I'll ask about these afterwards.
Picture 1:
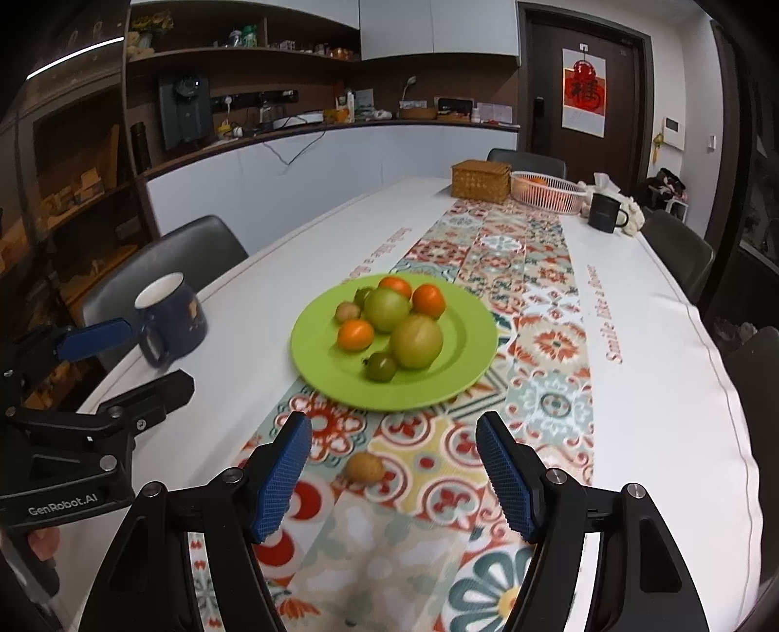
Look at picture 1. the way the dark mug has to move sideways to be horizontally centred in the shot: right.
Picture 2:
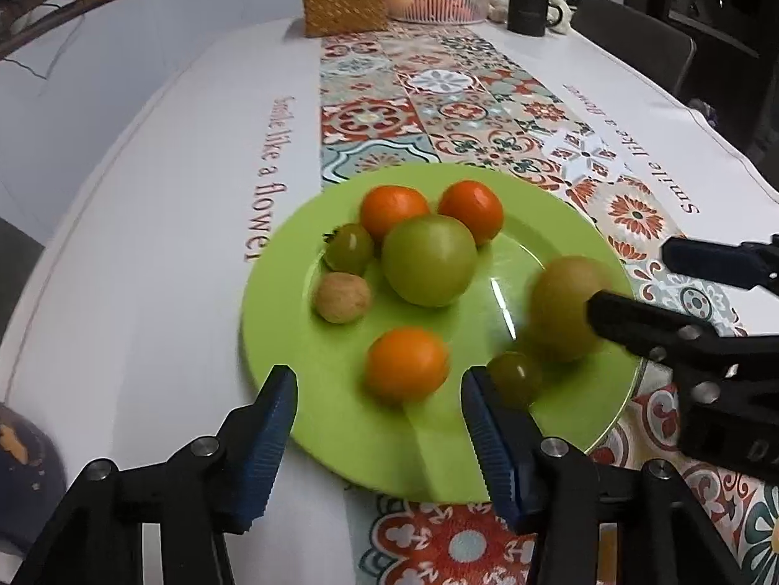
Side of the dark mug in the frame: right.
